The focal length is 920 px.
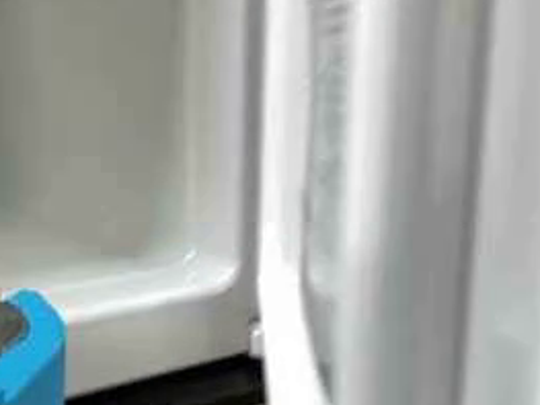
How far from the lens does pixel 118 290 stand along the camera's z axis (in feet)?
1.259

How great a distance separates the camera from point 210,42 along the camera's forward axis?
0.412 m

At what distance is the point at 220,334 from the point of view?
40.7 centimetres

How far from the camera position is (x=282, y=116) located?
1.222 ft

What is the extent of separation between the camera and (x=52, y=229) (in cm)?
49.9

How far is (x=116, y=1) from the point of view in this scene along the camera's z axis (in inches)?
18.14

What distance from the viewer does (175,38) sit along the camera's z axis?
0.429 m

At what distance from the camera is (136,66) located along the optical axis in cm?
45.2
